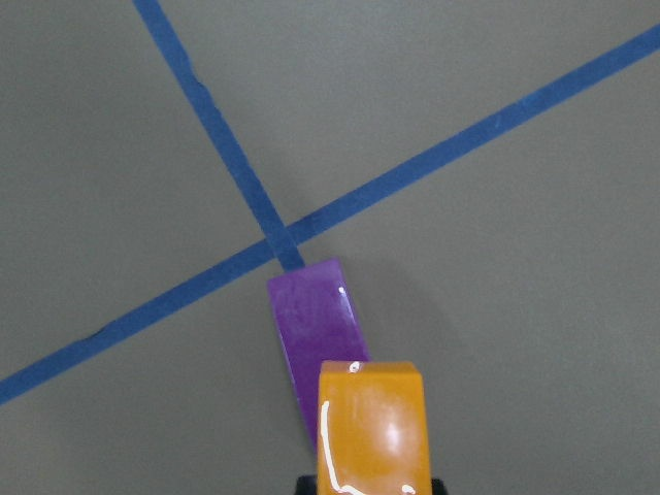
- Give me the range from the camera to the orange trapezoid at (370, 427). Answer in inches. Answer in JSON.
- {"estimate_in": 5.2}
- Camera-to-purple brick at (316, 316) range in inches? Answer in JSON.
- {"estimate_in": 7.3}
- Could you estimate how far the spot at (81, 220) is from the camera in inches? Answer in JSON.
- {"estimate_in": 8.5}
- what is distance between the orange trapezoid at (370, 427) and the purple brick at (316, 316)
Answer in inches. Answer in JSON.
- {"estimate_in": 2.4}
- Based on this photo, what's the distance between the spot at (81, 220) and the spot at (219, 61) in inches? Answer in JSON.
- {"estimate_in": 3.7}
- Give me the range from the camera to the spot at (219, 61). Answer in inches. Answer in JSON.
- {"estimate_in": 8.4}
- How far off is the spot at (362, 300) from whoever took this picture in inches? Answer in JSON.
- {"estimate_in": 8.4}
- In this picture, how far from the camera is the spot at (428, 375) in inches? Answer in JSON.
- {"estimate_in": 8.4}
